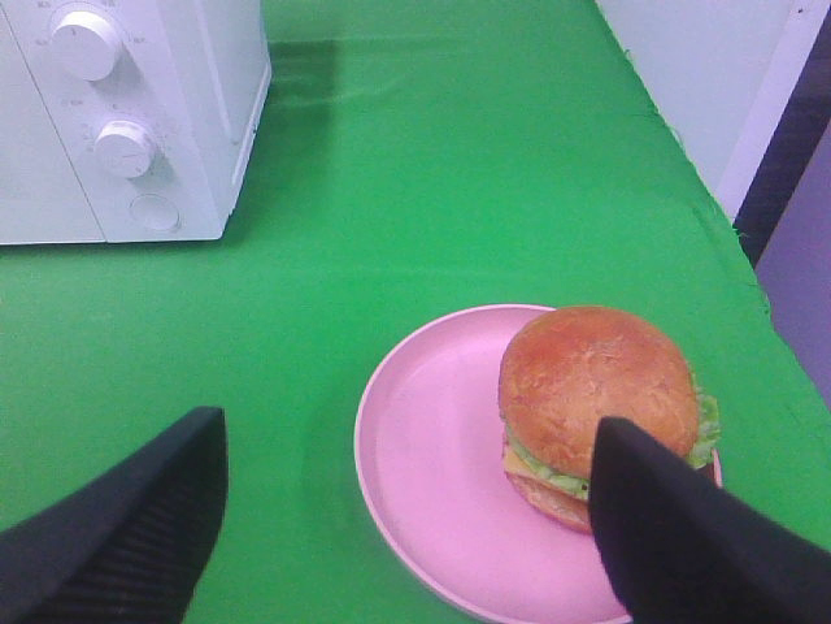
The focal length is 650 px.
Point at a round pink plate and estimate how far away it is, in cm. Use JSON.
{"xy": [429, 482], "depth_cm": 37.9}
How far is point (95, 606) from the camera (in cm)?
6.9
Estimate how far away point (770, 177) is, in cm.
59.7
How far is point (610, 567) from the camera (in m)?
0.113
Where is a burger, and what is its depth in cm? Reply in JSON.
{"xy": [597, 397], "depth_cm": 32.0}
